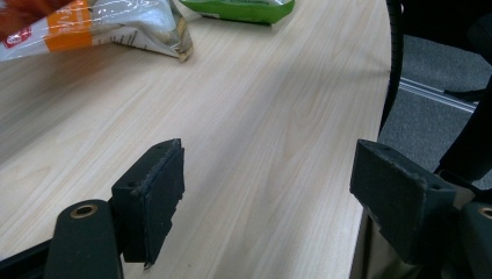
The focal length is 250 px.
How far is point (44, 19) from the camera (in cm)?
23.9
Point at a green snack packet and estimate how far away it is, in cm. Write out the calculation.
Position in the image: (250, 11)
Endpoints: (196, 11), (290, 11)
Apparent size = 290 - 196 = 94 px
Physical size: about 12.0 cm
Distance from the camera = focal length * physical size / apparent size = 250 * 12.0 / 94 = 31.9 cm
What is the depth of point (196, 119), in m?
0.234
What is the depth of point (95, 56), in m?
0.276
